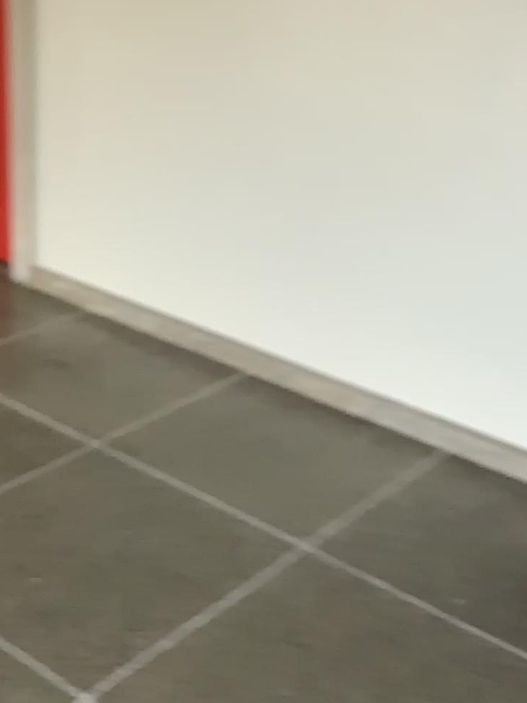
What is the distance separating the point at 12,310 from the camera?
379 centimetres

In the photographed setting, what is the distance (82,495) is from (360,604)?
726mm

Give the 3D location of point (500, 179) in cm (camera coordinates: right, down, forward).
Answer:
(58, -42, 287)

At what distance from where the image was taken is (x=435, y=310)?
10.2ft

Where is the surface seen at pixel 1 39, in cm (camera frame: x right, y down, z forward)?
(-86, -103, 377)

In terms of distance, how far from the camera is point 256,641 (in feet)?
7.67

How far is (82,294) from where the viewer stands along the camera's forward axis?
391cm

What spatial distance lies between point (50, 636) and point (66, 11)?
2121 millimetres

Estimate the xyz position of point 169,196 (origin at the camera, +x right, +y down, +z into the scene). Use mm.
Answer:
(-289, -478, 3577)

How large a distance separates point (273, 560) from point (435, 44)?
1.31 meters

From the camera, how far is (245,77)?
10.7 ft

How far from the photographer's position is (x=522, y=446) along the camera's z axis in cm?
303

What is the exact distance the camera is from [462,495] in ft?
9.60

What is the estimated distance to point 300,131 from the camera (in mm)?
3203

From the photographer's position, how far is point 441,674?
2292mm
